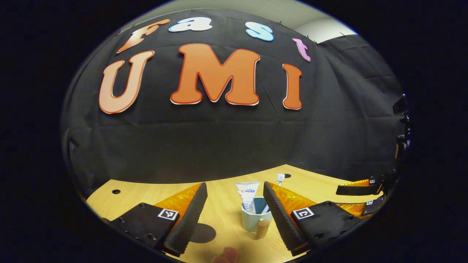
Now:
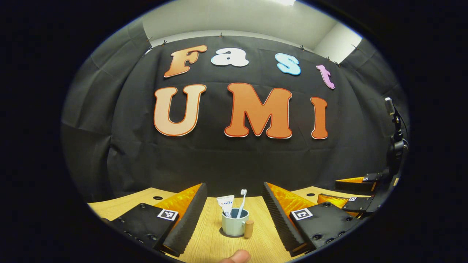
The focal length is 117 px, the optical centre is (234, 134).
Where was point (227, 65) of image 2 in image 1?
[186, 31]
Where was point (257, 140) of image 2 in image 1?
[213, 107]
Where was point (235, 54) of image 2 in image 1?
[198, 22]
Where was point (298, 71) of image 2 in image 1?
[270, 38]
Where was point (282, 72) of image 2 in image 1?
[251, 37]
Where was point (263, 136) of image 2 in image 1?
[221, 101]
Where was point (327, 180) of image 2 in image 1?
[302, 158]
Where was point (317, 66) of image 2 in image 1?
[293, 39]
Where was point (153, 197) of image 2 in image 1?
[112, 191]
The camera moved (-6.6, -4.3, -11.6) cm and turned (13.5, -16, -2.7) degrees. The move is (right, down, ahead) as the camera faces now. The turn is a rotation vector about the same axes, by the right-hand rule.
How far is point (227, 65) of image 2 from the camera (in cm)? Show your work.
Match in image 1: (186, 31)
Lens distortion: too large to triangulate
Depth by eye ≈ 59.0 cm
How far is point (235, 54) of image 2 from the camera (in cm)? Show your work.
Match in image 1: (198, 22)
Lens distortion: too large to triangulate
Depth by eye ≈ 60.2 cm
